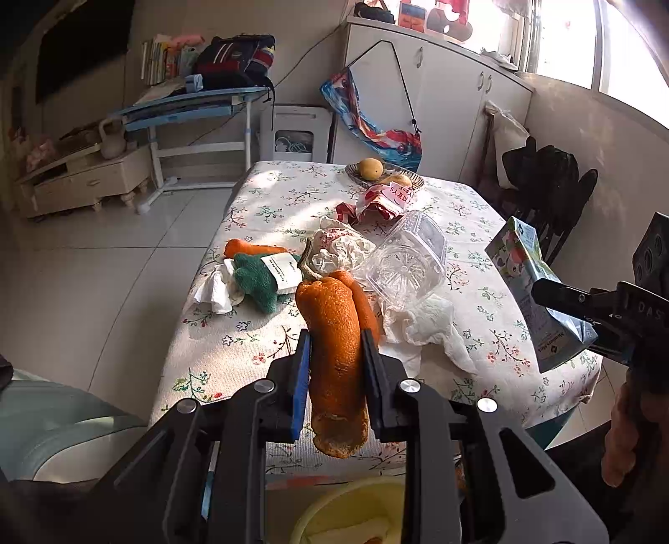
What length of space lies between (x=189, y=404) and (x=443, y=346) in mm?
191

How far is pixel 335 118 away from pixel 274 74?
1.537 ft

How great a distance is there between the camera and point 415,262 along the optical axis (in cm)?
18.9

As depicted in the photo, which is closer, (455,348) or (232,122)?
(455,348)

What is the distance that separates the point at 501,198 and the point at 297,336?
1410 mm

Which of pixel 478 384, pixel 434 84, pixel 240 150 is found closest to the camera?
pixel 478 384

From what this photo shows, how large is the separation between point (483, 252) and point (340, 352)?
12.62 inches

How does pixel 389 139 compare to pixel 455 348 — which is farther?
pixel 389 139

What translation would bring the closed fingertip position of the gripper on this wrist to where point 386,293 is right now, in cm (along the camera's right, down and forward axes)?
(4.6, -1.6, 8.7)

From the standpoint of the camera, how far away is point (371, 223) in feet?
1.13

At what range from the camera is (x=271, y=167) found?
0.46 metres

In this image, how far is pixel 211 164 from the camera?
1.38 m

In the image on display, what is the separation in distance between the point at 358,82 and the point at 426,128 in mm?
439

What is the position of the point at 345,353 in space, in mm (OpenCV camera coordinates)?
(5, 34, 105)

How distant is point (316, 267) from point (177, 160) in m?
1.62

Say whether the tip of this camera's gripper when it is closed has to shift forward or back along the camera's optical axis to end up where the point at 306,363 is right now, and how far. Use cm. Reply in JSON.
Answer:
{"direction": "back", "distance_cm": 3.3}

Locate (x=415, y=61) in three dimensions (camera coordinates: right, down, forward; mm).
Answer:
(414, -1048, 917)

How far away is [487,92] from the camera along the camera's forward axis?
100.0 cm

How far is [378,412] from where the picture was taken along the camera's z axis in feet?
0.23

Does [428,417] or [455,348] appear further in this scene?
[455,348]

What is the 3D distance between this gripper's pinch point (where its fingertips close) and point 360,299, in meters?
0.07

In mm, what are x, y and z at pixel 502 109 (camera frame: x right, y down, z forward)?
(1010, -967, 1055)

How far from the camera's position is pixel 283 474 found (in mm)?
140

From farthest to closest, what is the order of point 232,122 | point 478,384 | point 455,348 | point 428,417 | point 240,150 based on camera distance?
point 240,150
point 232,122
point 455,348
point 478,384
point 428,417

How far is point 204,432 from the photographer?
0.06m

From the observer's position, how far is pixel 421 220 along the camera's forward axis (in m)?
0.22

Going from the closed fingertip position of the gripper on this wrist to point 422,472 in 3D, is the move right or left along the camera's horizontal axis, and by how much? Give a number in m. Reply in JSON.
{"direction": "right", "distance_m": 0.020}
